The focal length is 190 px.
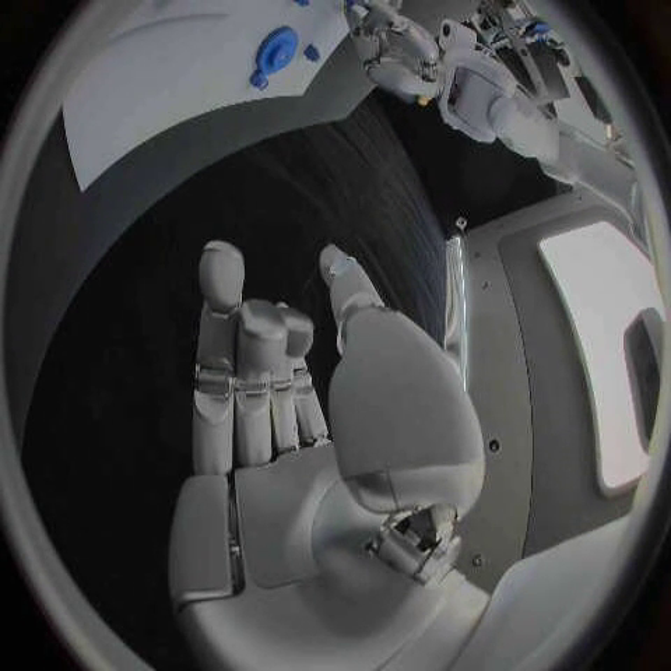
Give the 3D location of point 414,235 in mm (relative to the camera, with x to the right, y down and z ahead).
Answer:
(798, -750, 1585)

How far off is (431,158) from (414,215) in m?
1.10

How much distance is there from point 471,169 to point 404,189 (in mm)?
1255

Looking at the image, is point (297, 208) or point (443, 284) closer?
point (297, 208)

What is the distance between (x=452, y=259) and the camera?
226.5cm

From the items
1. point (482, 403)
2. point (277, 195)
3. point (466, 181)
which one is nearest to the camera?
point (277, 195)

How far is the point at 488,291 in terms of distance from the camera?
1.59 metres

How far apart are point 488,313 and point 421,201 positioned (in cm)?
128.8

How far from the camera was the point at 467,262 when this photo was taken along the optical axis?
6.659 ft

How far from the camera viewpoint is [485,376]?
125.5 cm

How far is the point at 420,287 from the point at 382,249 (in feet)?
1.86

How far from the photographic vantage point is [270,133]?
31.7cm

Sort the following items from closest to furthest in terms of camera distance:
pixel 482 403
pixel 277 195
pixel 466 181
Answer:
pixel 277 195, pixel 482 403, pixel 466 181

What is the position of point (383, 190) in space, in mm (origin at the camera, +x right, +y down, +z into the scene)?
(428, -919, 1302)

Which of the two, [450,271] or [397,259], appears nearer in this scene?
[397,259]

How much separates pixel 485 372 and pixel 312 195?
5.546 ft

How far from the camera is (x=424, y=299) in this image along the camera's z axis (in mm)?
1545

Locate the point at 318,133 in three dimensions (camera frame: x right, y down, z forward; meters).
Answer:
(-0.072, -0.963, 0.882)

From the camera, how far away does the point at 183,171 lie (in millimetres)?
197

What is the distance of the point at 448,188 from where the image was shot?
2.07 meters

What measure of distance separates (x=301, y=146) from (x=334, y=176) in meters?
0.24

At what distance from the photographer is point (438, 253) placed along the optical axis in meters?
2.06

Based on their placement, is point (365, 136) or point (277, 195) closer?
point (277, 195)
